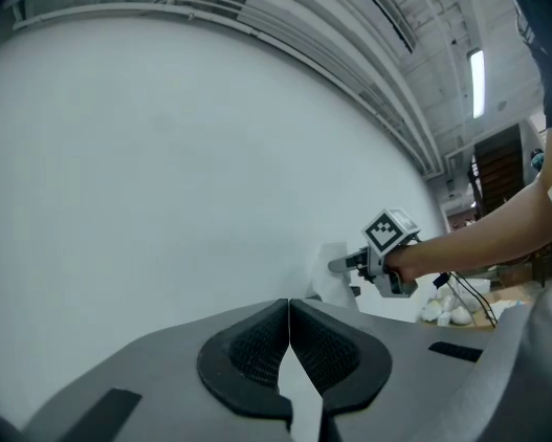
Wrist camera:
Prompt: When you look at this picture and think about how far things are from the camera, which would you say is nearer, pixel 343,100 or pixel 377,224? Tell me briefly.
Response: The nearer one is pixel 377,224.

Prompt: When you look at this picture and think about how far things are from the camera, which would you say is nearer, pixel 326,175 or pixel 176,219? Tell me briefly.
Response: The nearer one is pixel 176,219.

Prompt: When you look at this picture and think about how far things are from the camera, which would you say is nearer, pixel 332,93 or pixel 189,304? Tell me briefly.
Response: The nearer one is pixel 189,304.

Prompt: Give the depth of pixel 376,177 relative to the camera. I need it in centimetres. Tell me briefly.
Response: 89.1 cm.

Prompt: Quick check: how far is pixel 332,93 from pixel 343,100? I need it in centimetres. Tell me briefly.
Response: Just about 16.7 cm.

